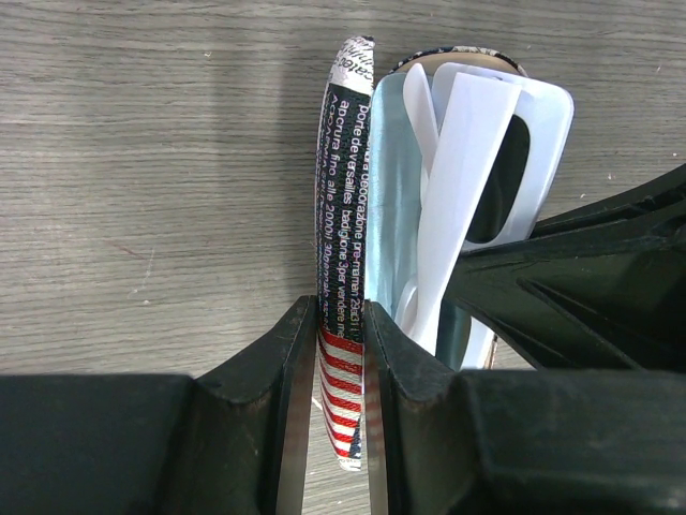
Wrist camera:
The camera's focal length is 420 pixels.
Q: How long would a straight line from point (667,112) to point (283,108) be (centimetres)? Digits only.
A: 20.5
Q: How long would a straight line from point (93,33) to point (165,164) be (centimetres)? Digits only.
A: 4.7
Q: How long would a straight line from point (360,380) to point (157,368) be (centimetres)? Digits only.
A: 10.2
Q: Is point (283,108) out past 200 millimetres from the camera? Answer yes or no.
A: no
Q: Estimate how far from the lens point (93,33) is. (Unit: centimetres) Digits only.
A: 14.0
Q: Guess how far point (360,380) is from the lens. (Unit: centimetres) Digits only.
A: 13.9
